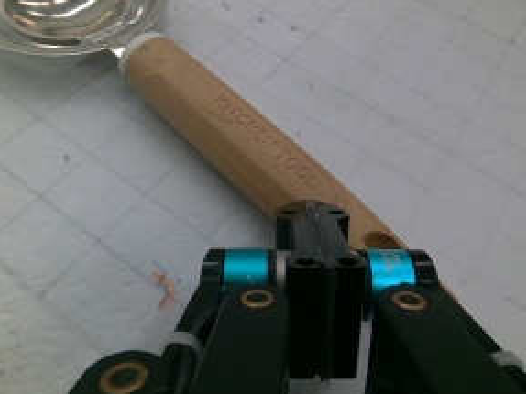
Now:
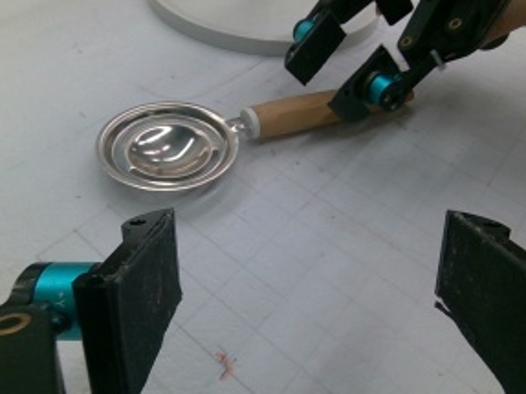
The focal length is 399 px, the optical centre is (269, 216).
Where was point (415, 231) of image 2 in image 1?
[421, 102]
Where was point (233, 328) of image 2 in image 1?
[176, 238]
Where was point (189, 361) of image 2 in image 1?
[112, 287]
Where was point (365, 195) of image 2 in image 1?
[354, 58]
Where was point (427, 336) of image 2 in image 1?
[444, 233]
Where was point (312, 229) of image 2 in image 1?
[283, 103]
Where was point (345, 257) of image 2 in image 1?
[330, 137]
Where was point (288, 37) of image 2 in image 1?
out of view
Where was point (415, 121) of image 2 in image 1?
out of view
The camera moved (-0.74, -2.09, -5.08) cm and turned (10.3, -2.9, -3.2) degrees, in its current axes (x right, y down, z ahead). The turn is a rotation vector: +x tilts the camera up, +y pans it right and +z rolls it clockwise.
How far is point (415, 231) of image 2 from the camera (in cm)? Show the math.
Match in image 1: (421, 102)
Lens distortion: small
Corrected for the turn = (421, 102) rotated by (-10.3, 2.9, 3.2) degrees = (443, 184)
Parallax in y = 184 − 231 = -47 px
Pixels from centre = 184 − 216 = -32 px
Depth = (focal length × move down − pixels from centre × move ahead) ÷ parallax = (399 × (-2.09) − (-32) × (-5.08)) ÷ (-47) = (-833.91 − 162.56) ÷ (-47) = -996.47 ÷ (-47) = 21.2 cm
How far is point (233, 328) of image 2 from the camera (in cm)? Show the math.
Match in image 1: (176, 238)
Lens distortion: small
Corrected for the turn = (176, 238) rotated by (-10.3, 2.9, 3.2) degrees = (192, 306)
Parallax in x = 192 − 233 = -41 px
Pixels from centre = 192 − 269 = -77 px
Depth = (focal length × move right − pixels from centre × move ahead) ÷ parallax = (399 × (-0.74) − (-77) × (-5.08)) ÷ (-41) = (-295.26 − 391.16) ÷ (-41) = -686.42 ÷ (-41) = 16.7 cm
